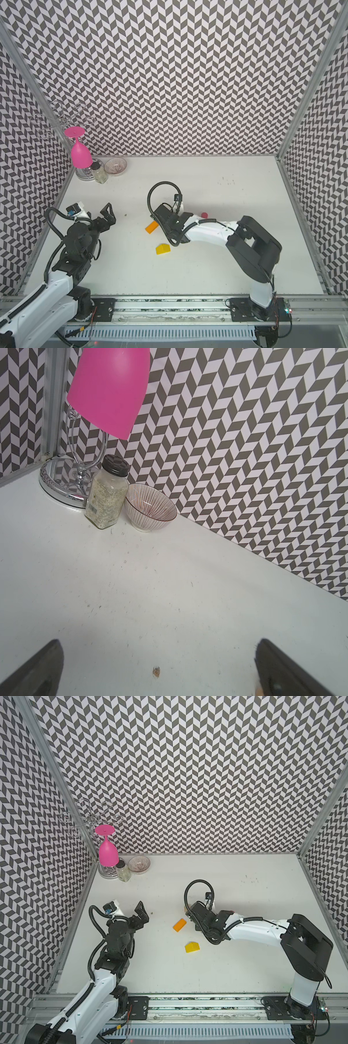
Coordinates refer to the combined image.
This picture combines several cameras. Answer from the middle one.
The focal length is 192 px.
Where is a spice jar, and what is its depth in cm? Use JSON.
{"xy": [105, 499], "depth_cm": 32.4}
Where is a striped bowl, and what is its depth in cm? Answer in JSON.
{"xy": [149, 507], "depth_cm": 44.2}
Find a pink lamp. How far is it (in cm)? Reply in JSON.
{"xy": [108, 390], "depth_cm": 21.2}
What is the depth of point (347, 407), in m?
0.393
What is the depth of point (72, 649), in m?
0.215
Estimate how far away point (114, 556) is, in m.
0.333
